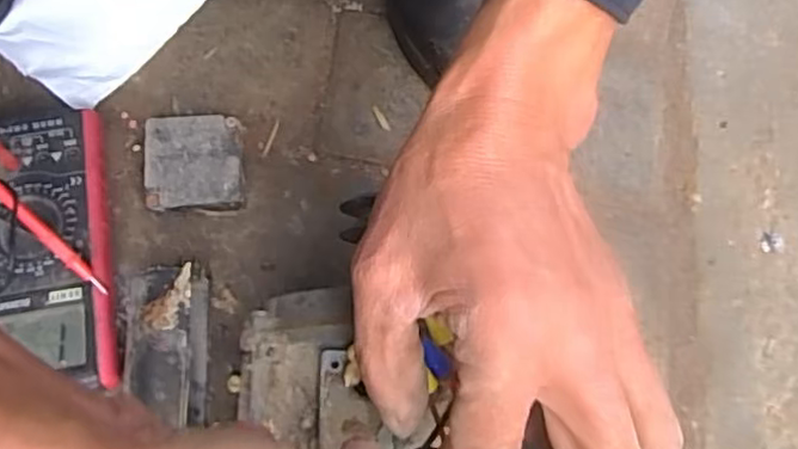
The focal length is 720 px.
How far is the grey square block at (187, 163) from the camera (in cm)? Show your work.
Endpoints: (142, 163), (242, 163)
Physical size ≈ 6.6 cm
Size in the image = 242 − 142 = 100 px
Depth = focal length × physical size ÷ size in the image = 720 × 6.6 ÷ 100 = 47.5 cm
